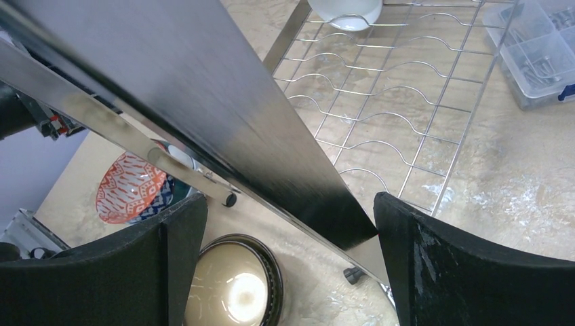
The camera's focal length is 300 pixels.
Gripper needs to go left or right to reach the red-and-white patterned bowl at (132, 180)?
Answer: left
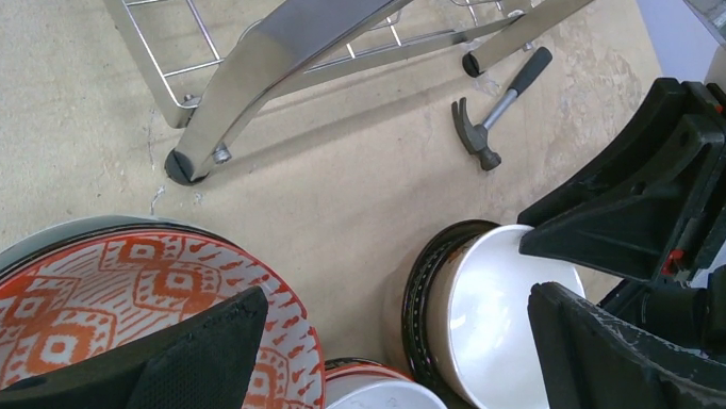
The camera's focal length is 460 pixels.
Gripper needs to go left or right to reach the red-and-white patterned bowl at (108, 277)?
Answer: left
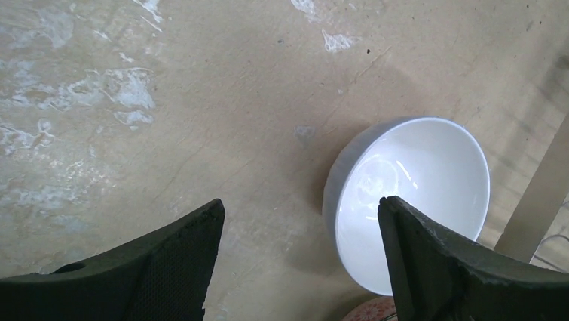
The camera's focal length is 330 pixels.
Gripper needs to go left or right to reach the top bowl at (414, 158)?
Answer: right
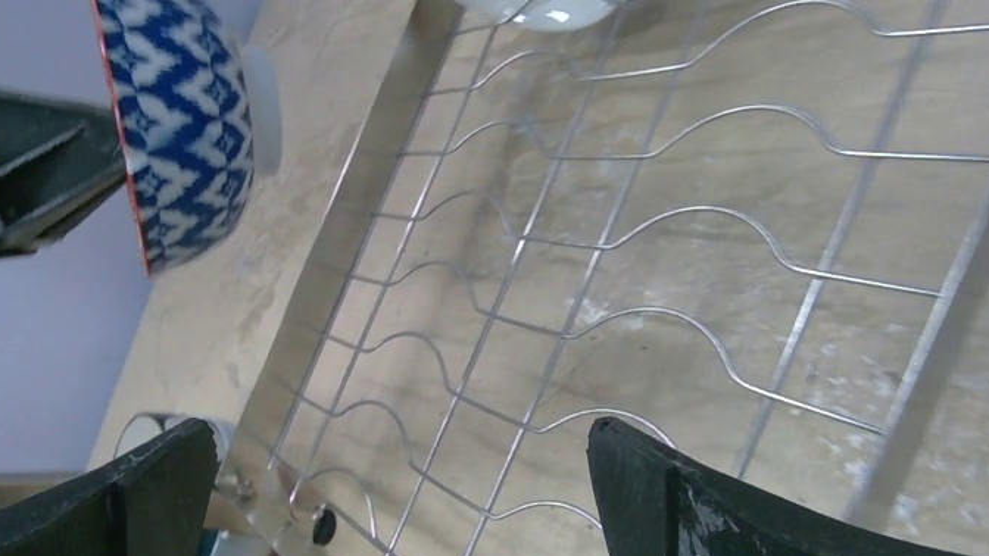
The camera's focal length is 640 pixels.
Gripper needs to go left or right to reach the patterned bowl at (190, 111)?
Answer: left
